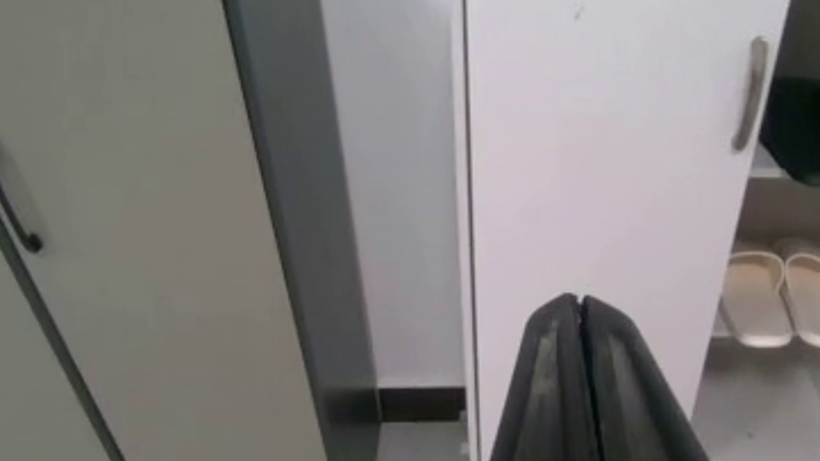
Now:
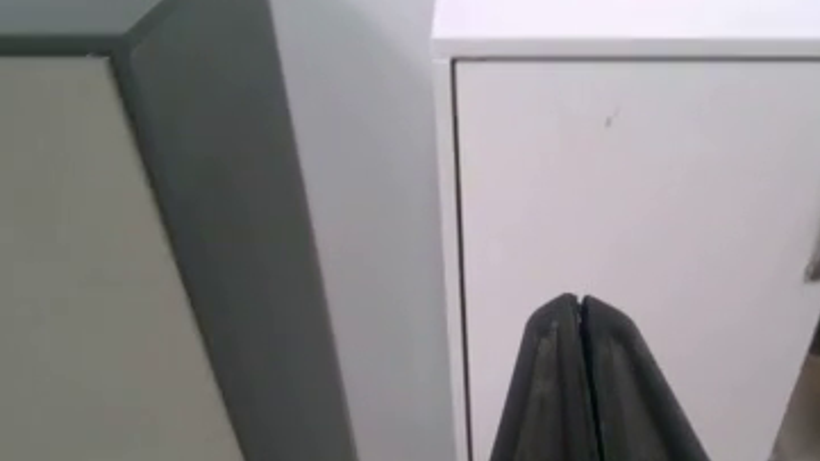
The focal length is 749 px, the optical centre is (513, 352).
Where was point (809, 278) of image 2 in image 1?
[734, 148]
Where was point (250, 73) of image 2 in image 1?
[301, 3]
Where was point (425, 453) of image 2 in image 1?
[436, 360]
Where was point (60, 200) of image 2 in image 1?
[170, 78]
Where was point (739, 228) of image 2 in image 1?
[678, 105]
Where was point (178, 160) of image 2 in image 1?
[257, 50]
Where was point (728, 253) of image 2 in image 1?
[671, 127]
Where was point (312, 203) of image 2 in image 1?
[343, 125]
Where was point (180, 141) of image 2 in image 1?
[258, 37]
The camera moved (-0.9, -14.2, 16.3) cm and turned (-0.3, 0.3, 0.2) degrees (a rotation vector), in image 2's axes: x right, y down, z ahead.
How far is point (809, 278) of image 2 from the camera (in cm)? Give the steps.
Same point in image 1: (734, 148)
Lens distortion: small
Without the rotation = (734, 148) rotated by (0.3, -0.3, -0.2) degrees = (729, 143)
Shift in y = 143 - 278 = -135 px
Pixels from centre = 143 - 352 = -209 px
Depth = (focal length * move down - pixels from centre * move ahead) / shift = (749 * (-14.2) - (-209) * 16.3) / (-135) = (-10635.8 - (-3406.7)) / (-135) = -7229.1 / (-135) = 53.5 cm
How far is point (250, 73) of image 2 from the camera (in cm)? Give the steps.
Same point in image 1: (301, 3)
Lens distortion: small
Without the rotation = (301, 3) rotated by (0.3, -0.3, -0.2) degrees = (295, -2)
Shift in y = -2 - 73 = -75 px
Pixels from centre = -2 - 352 = -354 px
Depth = (focal length * move down - pixels from centre * move ahead) / shift = (749 * (-14.2) - (-354) * 16.3) / (-75) = (-10635.8 - (-5770.2)) / (-75) = -4865.6 / (-75) = 64.9 cm
